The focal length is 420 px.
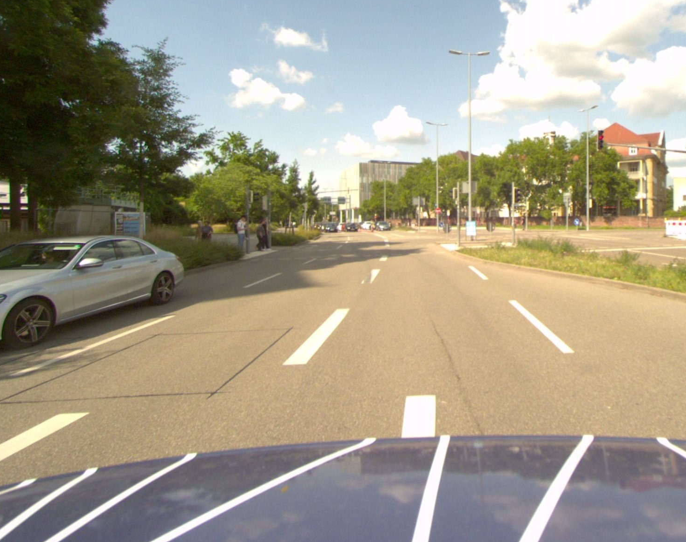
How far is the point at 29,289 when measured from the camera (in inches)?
280

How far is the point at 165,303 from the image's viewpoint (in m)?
9.84

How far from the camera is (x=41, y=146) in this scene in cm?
1702

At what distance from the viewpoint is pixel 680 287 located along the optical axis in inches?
298

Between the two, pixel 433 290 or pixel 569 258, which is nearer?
pixel 433 290

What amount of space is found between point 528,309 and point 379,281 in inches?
203

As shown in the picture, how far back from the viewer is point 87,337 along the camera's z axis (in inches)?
316

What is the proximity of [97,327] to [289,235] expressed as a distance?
21441 millimetres

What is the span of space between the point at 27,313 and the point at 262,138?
67.2 meters

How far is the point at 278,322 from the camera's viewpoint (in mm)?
7923

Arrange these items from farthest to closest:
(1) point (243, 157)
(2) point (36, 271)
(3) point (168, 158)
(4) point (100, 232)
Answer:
(1) point (243, 157) > (4) point (100, 232) > (3) point (168, 158) > (2) point (36, 271)

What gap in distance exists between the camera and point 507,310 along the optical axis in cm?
716

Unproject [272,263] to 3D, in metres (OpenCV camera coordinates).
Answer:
(-2.65, -0.37, 18.86)

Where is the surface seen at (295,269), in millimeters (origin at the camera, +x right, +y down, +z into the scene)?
(-1469, -90, 16117)

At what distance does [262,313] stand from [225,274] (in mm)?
7663

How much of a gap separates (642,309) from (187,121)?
1360 centimetres

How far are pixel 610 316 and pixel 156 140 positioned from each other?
13.6 meters

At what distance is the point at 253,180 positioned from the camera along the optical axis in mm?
56538

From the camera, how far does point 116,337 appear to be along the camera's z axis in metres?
7.85

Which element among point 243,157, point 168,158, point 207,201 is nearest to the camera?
point 168,158

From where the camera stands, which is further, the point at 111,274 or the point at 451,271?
the point at 451,271

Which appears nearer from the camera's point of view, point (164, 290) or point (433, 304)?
point (433, 304)

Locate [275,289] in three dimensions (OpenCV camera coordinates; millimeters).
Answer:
(-1539, 423, 11694)
